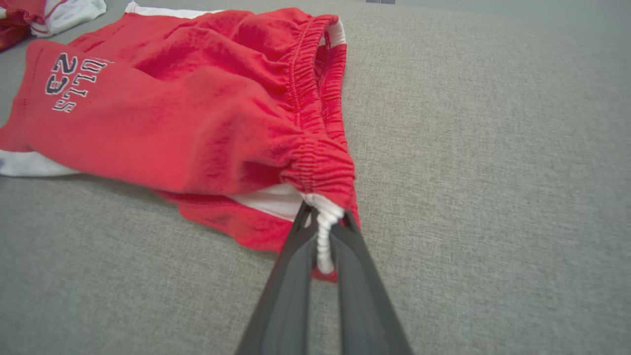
Prompt: Depth reading at the shorts near column 187, row 108 (millimeters)?
Response: 135 millimetres.

Prompt: closest to cam between the spot at pixel column 418, row 100 and the spot at pixel column 360, row 163?
Response: I'd say the spot at pixel column 360, row 163.

Prompt: Please report the distance between the lens and the spot at pixel column 506, row 139. (Unit: millimeters)
Response: 152 millimetres.

Prompt: How far into the scene is the spot at pixel column 482, row 231, counting from the camera (millimeters)?
Response: Close to 123 millimetres.

Prompt: Which is the more distant of the spot at pixel column 528, row 144 and the spot at pixel column 438, row 84?
Response: The spot at pixel column 438, row 84, I'd say.

Prompt: Quick one: depth of the spot at pixel column 516, row 72 (millimeters)?
Response: Depth: 192 millimetres.

Prompt: Please give distance of the spot at pixel column 482, row 231 from the shorts near column 187, row 108. (Unit: millimeters)
Response: I get 172 millimetres.

